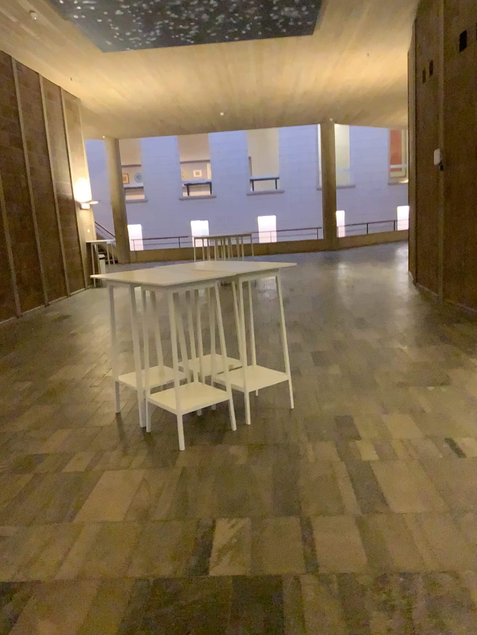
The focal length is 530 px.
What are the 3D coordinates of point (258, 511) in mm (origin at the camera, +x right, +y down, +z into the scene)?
(110, 1059, 2783)

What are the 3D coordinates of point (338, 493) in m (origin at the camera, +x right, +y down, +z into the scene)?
(0.55, 1.01, 2.90)

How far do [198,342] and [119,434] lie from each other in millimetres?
926

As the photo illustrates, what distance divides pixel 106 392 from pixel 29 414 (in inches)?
28.0

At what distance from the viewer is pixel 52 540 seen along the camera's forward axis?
8.69ft

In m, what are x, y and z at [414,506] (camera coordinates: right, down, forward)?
(0.92, 1.01, 2.73)

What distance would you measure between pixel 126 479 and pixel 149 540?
69cm

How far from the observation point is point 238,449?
355 centimetres

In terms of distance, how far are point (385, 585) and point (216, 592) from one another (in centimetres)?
70

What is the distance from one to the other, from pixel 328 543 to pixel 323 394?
79.9 inches

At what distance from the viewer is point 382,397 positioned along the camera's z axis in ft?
14.0

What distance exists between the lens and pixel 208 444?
3.67 m

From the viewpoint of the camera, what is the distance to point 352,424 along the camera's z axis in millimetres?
3814

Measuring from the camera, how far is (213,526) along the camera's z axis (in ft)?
8.79

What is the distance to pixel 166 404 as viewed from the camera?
352 centimetres

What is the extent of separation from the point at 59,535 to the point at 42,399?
231cm

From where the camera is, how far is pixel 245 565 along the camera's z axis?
2.37 meters

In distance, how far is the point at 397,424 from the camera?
3742mm
